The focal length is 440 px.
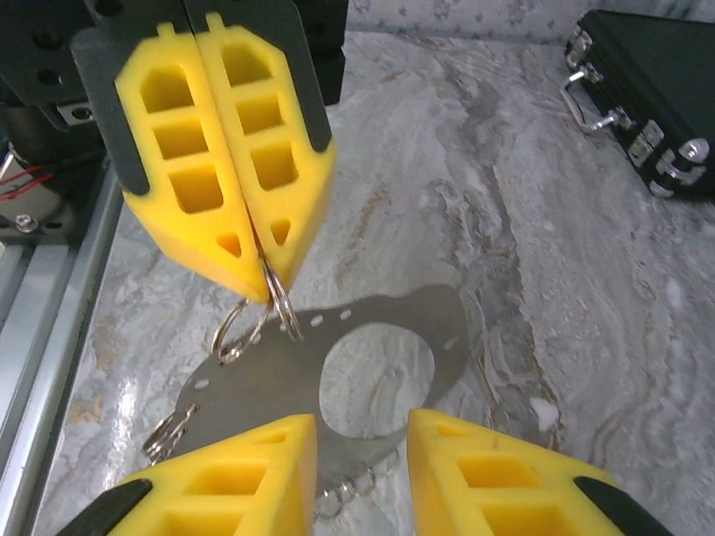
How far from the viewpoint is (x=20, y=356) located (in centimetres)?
26.5

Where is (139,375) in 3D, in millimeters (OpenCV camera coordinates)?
(-135, 66, 266)

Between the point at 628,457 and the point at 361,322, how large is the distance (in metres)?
0.190

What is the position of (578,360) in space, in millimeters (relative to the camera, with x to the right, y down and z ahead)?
(157, 66, 311)

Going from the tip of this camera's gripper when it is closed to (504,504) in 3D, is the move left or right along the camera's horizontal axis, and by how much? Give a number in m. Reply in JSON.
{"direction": "right", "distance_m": 0.019}

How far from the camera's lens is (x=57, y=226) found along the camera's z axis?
319mm

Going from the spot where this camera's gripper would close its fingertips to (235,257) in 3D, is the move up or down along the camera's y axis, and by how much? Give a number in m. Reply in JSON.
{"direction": "up", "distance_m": 0.038}

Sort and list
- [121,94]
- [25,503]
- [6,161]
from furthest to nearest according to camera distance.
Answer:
[6,161], [25,503], [121,94]

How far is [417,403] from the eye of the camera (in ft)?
0.910

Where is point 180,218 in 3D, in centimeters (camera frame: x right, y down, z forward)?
(-4.1, -1.1, 9.9)

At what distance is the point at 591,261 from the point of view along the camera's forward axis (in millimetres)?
373

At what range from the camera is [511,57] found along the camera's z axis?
1.940 feet

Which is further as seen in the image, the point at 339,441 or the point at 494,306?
the point at 494,306

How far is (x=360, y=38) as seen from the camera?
0.570m

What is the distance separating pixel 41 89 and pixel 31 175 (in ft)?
0.896

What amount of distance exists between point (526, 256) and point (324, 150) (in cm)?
30.0

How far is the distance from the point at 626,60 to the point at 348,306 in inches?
17.19

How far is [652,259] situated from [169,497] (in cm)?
43.4

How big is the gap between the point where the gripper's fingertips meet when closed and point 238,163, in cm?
6.7

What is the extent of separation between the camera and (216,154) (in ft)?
0.331

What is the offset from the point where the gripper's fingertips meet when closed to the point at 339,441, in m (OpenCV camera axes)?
(-0.013, 0.067, 0.164)

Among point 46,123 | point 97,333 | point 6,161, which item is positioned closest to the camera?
point 97,333

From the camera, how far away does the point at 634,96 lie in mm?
462

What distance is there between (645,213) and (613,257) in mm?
82

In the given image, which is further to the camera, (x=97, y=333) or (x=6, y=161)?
(x=6, y=161)

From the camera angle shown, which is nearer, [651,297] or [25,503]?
[25,503]

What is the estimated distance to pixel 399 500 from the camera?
9.51 inches
